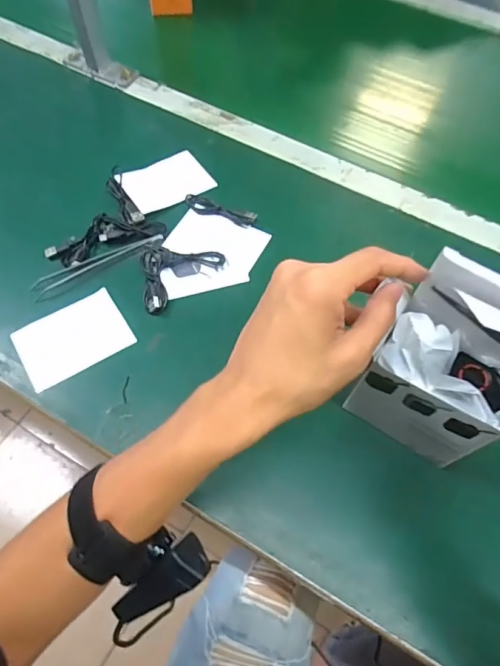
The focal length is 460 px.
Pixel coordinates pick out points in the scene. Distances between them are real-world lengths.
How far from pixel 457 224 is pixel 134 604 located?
1.641 feet

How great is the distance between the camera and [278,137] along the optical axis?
0.583 meters

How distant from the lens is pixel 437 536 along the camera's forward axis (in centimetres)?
40.8

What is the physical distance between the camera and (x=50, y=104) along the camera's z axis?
23.39 inches

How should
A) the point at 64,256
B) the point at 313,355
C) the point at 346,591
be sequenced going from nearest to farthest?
the point at 313,355
the point at 346,591
the point at 64,256

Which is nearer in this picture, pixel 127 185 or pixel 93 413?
pixel 93 413

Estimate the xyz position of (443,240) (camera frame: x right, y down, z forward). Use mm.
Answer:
(220, -105, 518)

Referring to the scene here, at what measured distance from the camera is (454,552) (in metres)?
0.396

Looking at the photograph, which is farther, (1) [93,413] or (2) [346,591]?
(1) [93,413]

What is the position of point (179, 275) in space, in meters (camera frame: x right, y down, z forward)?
(-0.073, -0.061, 0.478)

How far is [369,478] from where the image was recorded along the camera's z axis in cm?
45.3

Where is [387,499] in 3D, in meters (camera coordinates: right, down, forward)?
(0.133, 0.161, 0.440)

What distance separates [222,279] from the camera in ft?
1.574

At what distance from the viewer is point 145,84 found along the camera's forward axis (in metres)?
0.619

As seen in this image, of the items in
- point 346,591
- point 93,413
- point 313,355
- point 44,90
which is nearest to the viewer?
point 313,355

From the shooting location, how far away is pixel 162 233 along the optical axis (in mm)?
501

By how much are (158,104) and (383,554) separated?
593 mm

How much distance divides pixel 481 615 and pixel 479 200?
2.033 ft

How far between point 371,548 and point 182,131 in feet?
1.730

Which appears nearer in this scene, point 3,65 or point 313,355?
point 313,355

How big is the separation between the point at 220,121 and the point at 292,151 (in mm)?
107

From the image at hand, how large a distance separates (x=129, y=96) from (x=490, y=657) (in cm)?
70.7

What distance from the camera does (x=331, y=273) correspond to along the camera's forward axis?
0.880 feet
